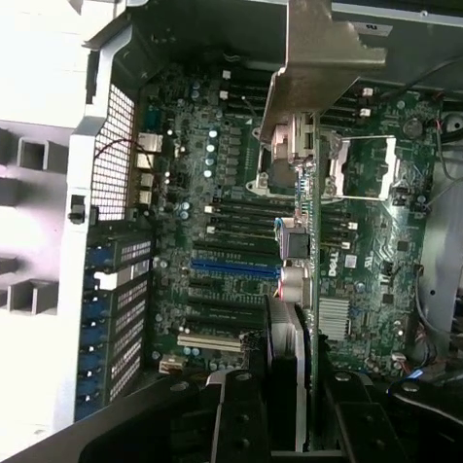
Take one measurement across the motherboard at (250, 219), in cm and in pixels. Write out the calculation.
True span ≈ 29.3 cm
Edges: (149, 218), (424, 223)
Span in the image = √((424 − 149)² + (223 − 218)²) = 275 px
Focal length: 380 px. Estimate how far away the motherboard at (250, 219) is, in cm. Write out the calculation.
Distance from the camera = focal length × true span / span in the image = 380 × 29.3 / 275 = 40.5 cm
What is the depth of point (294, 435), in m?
0.115
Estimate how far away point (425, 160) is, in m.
0.403
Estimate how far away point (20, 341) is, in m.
0.435
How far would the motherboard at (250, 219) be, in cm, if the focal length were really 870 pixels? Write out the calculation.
Distance from the camera = focal length × true span / span in the image = 870 × 29.3 / 275 = 92.7 cm
